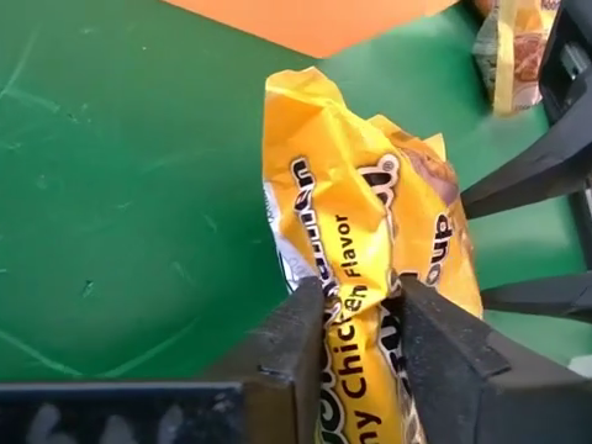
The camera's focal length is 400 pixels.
[request] the surface at (590,287) vs the packet at (358,247), which is further away
[reply] the surface at (590,287)
[request] What's the depth to the surface at (141,248)?
[reply] 100 mm
[request] ok so the surface at (84,143) and the surface at (507,199), which one is further away from the camera in this shot
[reply] the surface at (507,199)
[request] How far away does the surface at (33,67) sit from the point where this was shot?
[reply] 94 mm
[request] how far away is the surface at (141,248) from the packet at (358,247)
[reply] 53 mm
